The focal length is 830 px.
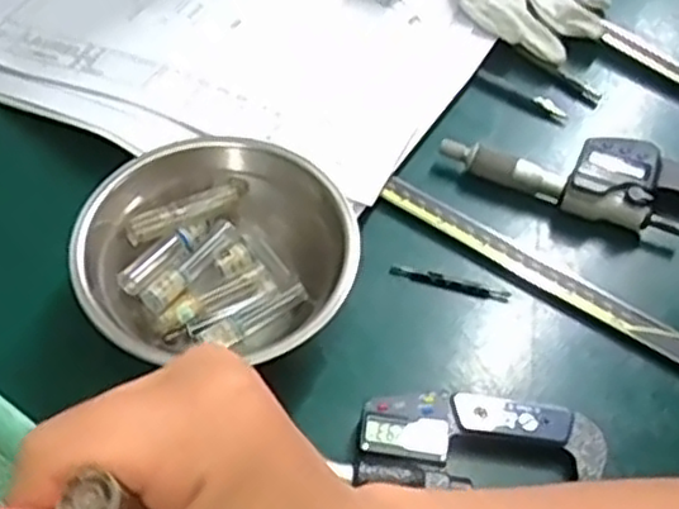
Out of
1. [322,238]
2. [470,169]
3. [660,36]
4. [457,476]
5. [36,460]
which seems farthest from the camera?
[660,36]

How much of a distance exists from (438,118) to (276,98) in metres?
0.096

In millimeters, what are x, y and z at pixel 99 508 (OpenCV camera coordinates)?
(-47, 50, 163)

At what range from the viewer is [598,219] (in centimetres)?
44.9

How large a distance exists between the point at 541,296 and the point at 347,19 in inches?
8.45

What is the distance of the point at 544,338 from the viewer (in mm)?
413

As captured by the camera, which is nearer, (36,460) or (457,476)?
(36,460)

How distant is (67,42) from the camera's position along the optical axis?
0.494 m

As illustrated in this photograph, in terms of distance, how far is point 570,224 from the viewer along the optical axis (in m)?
0.452

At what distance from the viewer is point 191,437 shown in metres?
0.172

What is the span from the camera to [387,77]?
0.493 metres

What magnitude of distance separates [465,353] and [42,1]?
13.32 inches

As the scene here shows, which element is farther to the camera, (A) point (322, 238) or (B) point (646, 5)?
(B) point (646, 5)

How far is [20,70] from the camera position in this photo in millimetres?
481

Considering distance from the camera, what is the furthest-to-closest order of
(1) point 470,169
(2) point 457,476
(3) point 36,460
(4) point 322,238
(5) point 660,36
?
(5) point 660,36
(1) point 470,169
(4) point 322,238
(2) point 457,476
(3) point 36,460

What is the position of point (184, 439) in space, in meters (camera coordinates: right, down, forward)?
(-0.032, 0.038, 0.171)

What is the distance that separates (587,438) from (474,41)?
252mm

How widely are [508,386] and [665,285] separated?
0.345 ft

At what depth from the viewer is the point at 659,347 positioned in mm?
405

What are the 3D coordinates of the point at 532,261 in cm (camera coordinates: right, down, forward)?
(9.9, 0.4, 43.0)

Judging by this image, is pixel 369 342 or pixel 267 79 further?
pixel 267 79

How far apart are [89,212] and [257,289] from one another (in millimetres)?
91

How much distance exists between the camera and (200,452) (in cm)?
17.2
